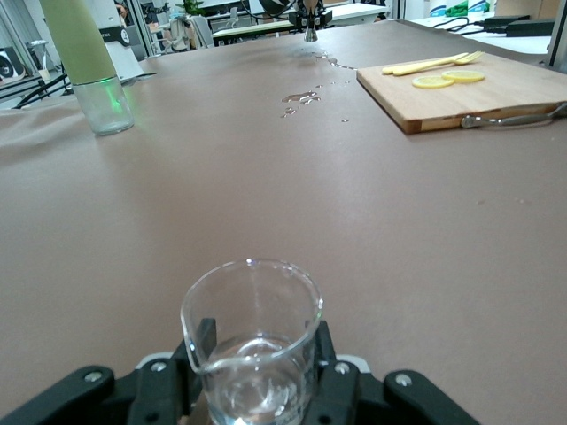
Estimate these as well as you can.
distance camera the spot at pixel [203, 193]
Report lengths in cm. 33.7 cm
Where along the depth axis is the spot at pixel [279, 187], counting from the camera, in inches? 12.8 in
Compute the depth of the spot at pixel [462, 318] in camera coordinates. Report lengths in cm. 17.4 cm
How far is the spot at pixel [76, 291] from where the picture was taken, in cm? 23.5 cm
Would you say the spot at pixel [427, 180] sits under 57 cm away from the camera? yep
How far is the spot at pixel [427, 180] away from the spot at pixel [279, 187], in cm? 13.2 cm
